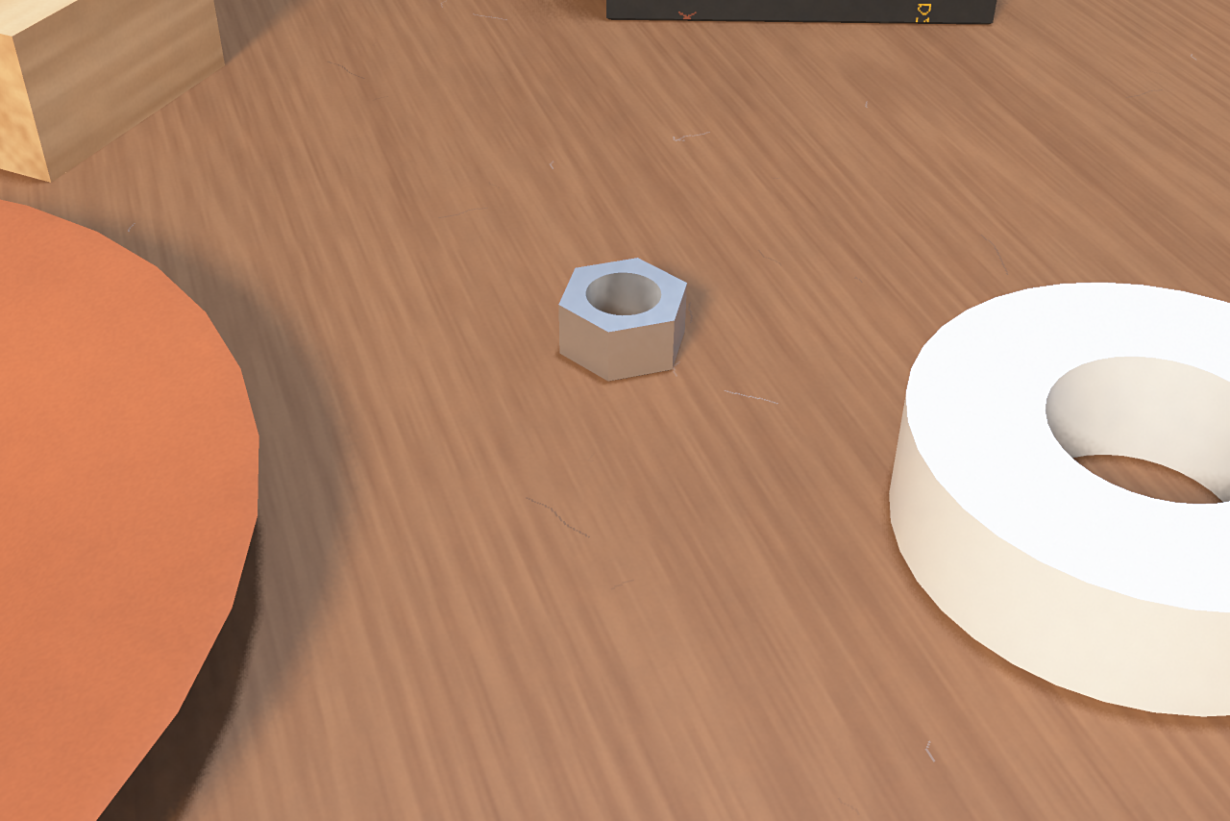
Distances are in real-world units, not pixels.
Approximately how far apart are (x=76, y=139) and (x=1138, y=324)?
0.203 m

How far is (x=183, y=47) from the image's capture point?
31.3 centimetres

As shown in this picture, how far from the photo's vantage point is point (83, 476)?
8.05 inches

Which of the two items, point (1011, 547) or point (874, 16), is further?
point (874, 16)

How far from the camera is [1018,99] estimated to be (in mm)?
319

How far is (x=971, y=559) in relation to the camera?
19.1 centimetres

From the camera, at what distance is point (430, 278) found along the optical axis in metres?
0.263

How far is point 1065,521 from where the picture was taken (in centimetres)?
18.7

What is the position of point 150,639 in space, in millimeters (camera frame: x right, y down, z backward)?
(-56, 27, -175)

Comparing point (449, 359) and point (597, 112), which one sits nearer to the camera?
point (449, 359)

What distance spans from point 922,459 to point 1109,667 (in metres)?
0.035

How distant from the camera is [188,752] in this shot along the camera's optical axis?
0.181 m

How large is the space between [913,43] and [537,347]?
145mm

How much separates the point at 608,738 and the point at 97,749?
6.0 cm

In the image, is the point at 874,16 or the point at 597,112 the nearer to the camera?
the point at 597,112

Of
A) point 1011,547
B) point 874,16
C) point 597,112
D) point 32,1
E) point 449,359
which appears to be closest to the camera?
point 1011,547

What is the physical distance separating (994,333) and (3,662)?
0.144 meters

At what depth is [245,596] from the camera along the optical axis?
201 millimetres

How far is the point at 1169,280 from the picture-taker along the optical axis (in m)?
0.264

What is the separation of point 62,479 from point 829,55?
20.3 cm

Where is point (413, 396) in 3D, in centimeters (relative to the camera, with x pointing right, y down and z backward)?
(-3.2, -0.2, -23.6)

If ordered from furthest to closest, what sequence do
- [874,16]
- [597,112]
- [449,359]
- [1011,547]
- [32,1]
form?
[874,16] → [597,112] → [32,1] → [449,359] → [1011,547]

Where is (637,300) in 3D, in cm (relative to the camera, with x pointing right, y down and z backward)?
(0.4, -1.9, -24.9)
